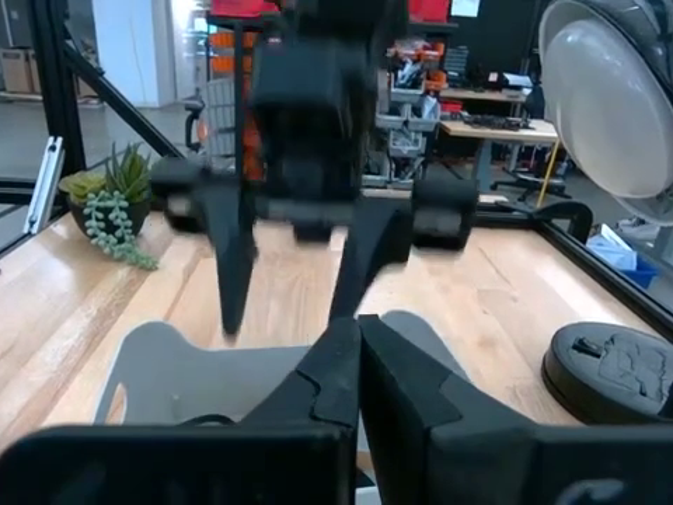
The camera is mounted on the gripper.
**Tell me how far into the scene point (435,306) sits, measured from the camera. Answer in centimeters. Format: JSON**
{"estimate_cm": 49.3}

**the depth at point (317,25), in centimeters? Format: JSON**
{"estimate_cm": 24.7}

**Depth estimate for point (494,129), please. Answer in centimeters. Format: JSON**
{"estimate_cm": 235.8}

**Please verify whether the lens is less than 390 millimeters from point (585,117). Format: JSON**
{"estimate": true}

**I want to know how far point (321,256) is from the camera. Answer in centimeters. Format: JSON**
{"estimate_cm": 58.7}

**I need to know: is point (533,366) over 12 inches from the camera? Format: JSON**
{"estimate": true}

